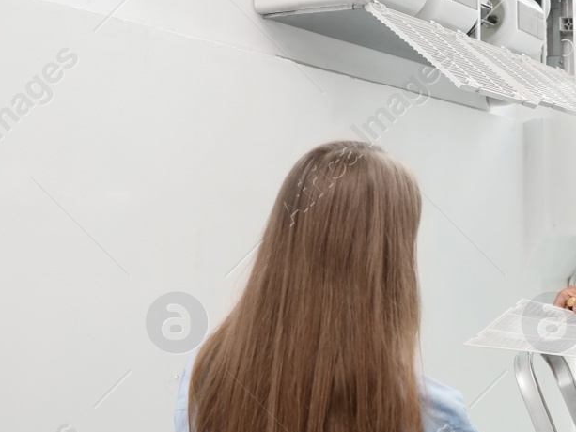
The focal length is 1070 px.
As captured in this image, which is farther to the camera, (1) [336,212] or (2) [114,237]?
(2) [114,237]

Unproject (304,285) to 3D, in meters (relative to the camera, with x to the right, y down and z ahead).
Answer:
(0.02, 0.07, 1.03)

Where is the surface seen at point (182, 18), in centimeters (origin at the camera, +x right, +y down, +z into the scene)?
(-17, -33, 175)

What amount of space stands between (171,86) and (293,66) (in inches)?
15.9

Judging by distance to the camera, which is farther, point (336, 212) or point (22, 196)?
point (22, 196)

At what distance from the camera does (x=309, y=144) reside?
82.2 inches

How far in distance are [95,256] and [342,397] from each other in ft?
2.08

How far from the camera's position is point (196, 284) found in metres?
1.76

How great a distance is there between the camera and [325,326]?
1014mm

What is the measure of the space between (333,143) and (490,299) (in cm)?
181

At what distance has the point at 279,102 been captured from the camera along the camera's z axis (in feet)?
6.48

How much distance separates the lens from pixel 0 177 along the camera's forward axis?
54.4 inches

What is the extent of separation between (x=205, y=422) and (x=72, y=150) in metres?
0.56

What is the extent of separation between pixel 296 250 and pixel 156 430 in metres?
0.71

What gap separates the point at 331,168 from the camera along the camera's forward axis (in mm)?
1062

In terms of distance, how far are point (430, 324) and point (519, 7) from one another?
85 centimetres

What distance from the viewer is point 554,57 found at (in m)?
2.97

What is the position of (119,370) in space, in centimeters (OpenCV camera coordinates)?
(-24, 22, 159)

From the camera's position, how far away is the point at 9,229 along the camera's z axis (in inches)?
55.0

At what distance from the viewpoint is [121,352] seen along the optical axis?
1591mm
